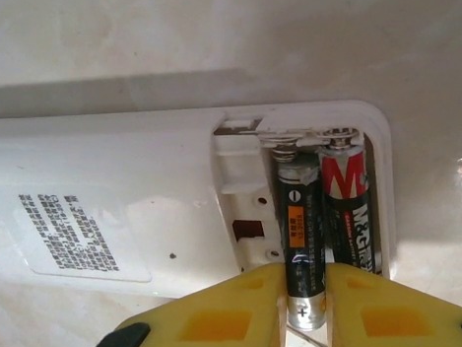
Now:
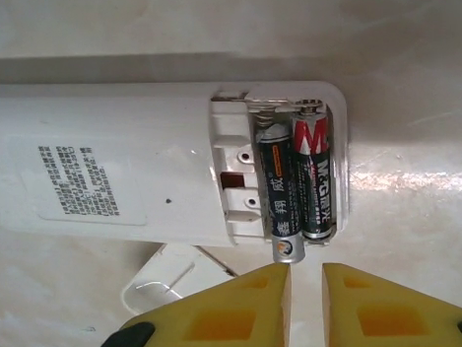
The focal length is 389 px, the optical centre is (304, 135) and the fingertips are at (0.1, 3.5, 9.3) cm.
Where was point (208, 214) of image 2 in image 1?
[221, 270]
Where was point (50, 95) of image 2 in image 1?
[21, 137]
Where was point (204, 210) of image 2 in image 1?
[216, 266]
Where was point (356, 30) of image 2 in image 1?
out of view
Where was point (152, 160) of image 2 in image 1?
[147, 210]
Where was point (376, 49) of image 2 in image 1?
[405, 21]
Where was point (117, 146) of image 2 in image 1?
[105, 194]
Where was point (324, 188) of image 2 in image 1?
[363, 239]
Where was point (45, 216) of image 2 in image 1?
[39, 270]
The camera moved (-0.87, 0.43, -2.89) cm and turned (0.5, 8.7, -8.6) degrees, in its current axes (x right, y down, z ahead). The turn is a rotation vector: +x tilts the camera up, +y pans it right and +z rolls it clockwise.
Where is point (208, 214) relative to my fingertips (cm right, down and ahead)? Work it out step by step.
Same point in image 1: (221, 270)
Lens distortion: small
Without the rotation = (221, 270) rotated by (-0.5, -8.7, 8.6) degrees = (135, 261)
Shift in x = 135 - 208 = -73 px
Pixels from centre = 135 - 304 = -169 px
Depth = (focal length * move right - pixels from centre * move ahead) / shift = (389 * (-0.87) - (-169) * (-2.89)) / (-73) = (-338.43 - 488.41) / (-73) = -826.84 / (-73) = 11.3 cm
Right of the camera = (x - centre x) * depth / focal length = (208 - 304) * 11.3 / 389 = -2.8 cm
Down from the camera = (y - centre y) * depth / focal length = (214 - 135) * 11.3 / 389 = 2.3 cm
Offset = (right, down, depth) - fingertips = (-2.8, 2.3, 11.3) - (0.1, 3.5, 9.3) = (-2.9, -1.2, 2.0) cm
Would closing now pinch that exact spot? no
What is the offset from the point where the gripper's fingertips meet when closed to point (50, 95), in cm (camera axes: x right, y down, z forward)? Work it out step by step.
Same point in image 1: (21, 137)
Lens distortion: small
Without the rotation = (21, 137) rotated by (-0.5, -8.7, 8.6) degrees = (-78, 88)
Shift in x = -78 - 50 = -128 px
Pixels from centre = -78 - 304 = -382 px
Depth = (focal length * move right - pixels from centre * move ahead) / shift = (389 * (-0.87) - (-382) * (-2.89)) / (-128) = (-338.43 - 1103.98) / (-128) = -1442.41 / (-128) = 11.3 cm
Right of the camera = (x - centre x) * depth / focal length = (50 - 304) * 11.3 / 389 = -7.4 cm
Down from the camera = (y - centre y) * depth / focal length = (95 - 135) * 11.3 / 389 = -1.2 cm
Offset = (right, down, depth) - fingertips = (-7.4, -1.2, 11.3) - (0.1, 3.5, 9.3) = (-7.5, -4.7, 2.0) cm
Would closing now pinch that exact spot? no
